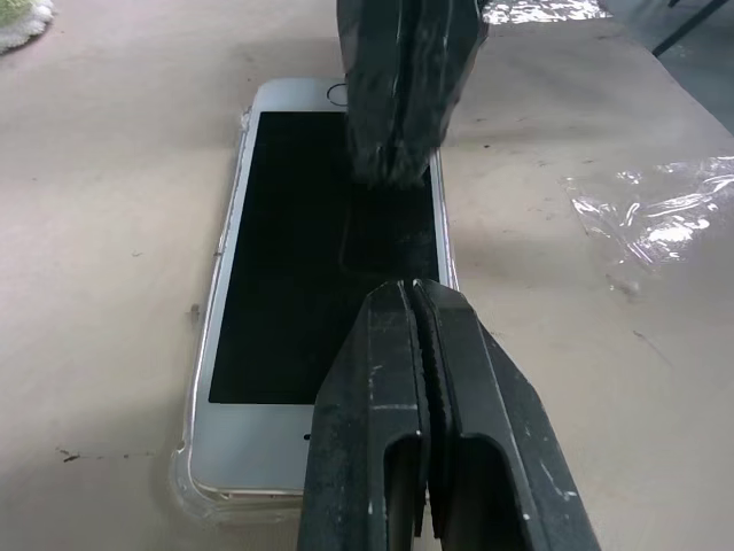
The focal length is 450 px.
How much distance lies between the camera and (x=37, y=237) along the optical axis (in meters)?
0.128

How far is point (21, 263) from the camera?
0.401 ft

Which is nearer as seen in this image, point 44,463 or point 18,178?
point 44,463

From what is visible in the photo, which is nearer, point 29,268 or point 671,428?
point 671,428

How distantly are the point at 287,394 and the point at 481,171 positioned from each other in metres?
0.094

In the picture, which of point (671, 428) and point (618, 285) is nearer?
point (671, 428)

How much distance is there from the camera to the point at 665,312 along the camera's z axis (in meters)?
0.117

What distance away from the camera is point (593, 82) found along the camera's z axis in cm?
17.6

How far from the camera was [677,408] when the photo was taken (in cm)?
10.2

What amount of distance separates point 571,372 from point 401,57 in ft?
0.267

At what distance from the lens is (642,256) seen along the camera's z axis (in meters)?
0.127

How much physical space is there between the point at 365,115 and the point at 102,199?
0.293 feet

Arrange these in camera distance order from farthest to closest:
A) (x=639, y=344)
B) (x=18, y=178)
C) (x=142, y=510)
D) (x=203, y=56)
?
(x=203, y=56) → (x=18, y=178) → (x=639, y=344) → (x=142, y=510)

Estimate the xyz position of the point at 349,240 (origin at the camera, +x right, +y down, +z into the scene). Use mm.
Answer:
(-5, -10, 118)

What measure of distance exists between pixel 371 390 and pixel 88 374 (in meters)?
0.078

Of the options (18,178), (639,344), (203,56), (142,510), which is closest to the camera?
(142,510)

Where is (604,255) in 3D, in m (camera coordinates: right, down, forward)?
(0.067, -0.006, 0.127)

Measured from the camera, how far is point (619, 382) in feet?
0.345

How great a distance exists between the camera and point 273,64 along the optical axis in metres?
0.179

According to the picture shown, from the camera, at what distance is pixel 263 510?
0.087 metres

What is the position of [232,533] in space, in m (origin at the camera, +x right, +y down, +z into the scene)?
(-0.026, 0.049, 0.085)

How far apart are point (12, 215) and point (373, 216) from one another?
10.8 centimetres

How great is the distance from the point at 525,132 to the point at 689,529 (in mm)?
122
